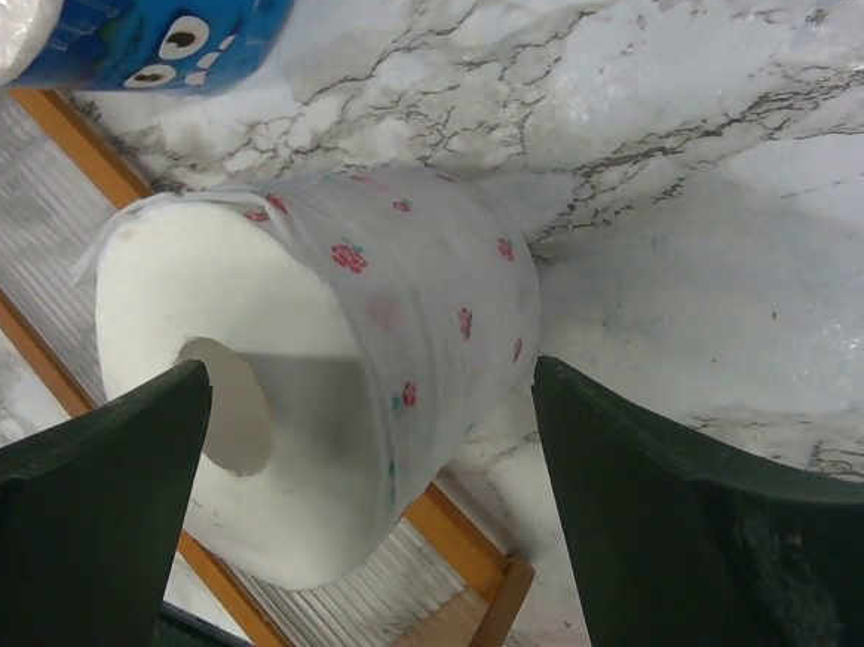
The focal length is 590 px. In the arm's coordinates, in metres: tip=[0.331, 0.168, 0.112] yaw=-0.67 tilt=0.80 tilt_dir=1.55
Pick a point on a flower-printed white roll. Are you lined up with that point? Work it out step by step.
Flower-printed white roll: at (360, 306)
Where the gripper would land if lowered vertically: (369, 370)
Offset right in the image: about 0.006 m
Offset up in the image: about 0.020 m
Image right, in the arm's axes = (cos(yaw), sin(yaw)) = (cos(-0.67), sin(-0.67)) = (0.784, -0.621)
Image up, in the arm's axes = (-sin(yaw), cos(yaw)) = (0.621, 0.784)
Move = offset right * image right + offset up * image up = 0.006 * (0.784, -0.621) + 0.020 * (0.621, 0.784) = (0.017, 0.012) m
Target = tip + move = (0.331, 0.168) + (0.017, 0.012) = (0.348, 0.180) m
Distance to move = sqrt(0.017^2 + 0.012^2) = 0.021 m
Lined up (within 0.02 m)? 0.021 >= 0.02, so no
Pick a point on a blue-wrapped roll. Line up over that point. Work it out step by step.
Blue-wrapped roll: at (137, 2)
Where the gripper would land if lowered vertically: (369, 370)
Offset right in the image: about -0.101 m
Offset up in the image: about 0.101 m
Image right, in the arm's axes = (cos(yaw), sin(yaw)) = (cos(-0.67), sin(-0.67)) = (0.784, -0.621)
Image up, in the arm's axes = (-sin(yaw), cos(yaw)) = (0.621, 0.784)
Move = offset right * image right + offset up * image up = -0.101 * (0.784, -0.621) + 0.101 * (0.621, 0.784) = (-0.016, 0.142) m
Target = tip + move = (0.331, 0.168) + (-0.016, 0.142) = (0.315, 0.310) m
Distance to move = sqrt((-0.016)^2 + 0.142^2) = 0.143 m
Lined up to begin with (within 0.02 m)? 0.143 >= 0.02, so no
